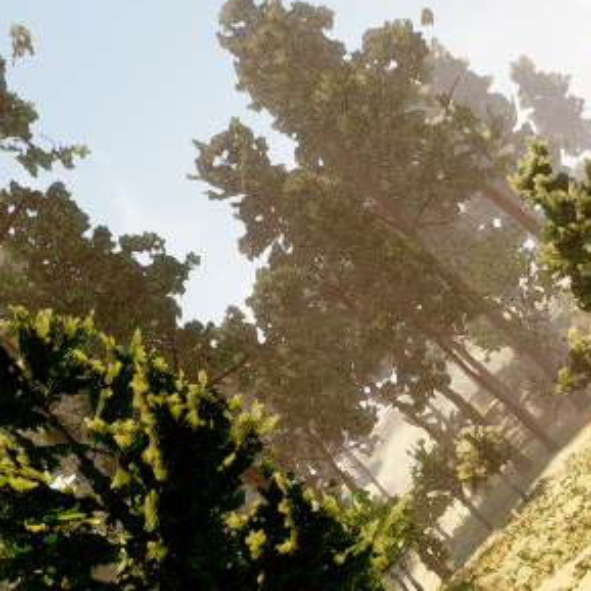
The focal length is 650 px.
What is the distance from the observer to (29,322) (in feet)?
26.5

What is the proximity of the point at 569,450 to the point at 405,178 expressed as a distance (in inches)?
1117

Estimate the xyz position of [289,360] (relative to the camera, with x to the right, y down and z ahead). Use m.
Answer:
(-0.18, 4.67, 45.30)

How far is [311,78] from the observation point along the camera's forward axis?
185ft

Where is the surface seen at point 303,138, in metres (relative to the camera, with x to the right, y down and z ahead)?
(1.20, -13.09, 59.39)

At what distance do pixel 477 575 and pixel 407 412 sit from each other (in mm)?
27921

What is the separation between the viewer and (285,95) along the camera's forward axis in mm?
57306

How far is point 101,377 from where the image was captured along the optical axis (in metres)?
7.80

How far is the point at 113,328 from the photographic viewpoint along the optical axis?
29745 mm

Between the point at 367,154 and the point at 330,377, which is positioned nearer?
the point at 330,377

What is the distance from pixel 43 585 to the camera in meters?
7.18

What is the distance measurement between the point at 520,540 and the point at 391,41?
49487 mm

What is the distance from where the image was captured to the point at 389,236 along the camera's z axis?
48783 millimetres

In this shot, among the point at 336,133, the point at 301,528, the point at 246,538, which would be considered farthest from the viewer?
the point at 336,133

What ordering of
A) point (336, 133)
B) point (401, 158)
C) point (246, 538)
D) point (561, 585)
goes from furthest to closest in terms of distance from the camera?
point (336, 133)
point (401, 158)
point (561, 585)
point (246, 538)

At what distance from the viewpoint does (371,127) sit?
186ft

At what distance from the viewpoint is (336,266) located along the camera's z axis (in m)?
56.3

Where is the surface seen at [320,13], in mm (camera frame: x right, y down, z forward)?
(3199, -27953, 71747)

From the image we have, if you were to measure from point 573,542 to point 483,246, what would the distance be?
36.2m

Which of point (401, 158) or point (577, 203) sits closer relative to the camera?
point (577, 203)

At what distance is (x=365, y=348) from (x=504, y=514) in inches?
601

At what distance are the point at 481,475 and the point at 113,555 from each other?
3147cm

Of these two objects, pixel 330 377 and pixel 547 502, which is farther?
pixel 330 377
